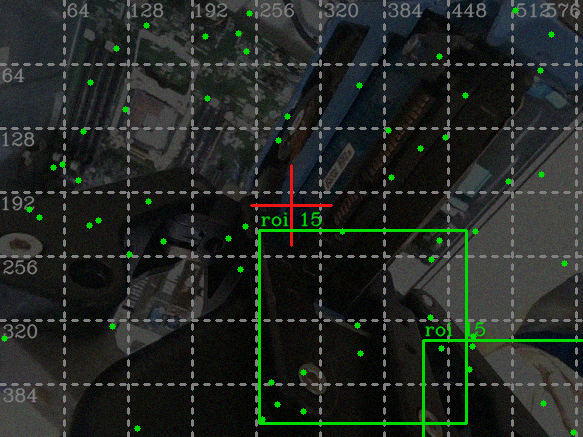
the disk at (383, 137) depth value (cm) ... 9.0
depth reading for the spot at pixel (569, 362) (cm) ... 88.6
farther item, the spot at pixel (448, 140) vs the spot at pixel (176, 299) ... spot at pixel (176, 299)
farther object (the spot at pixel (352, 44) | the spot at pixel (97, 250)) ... spot at pixel (352, 44)
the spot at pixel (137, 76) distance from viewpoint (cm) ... 38.9
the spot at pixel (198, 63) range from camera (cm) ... 38.6
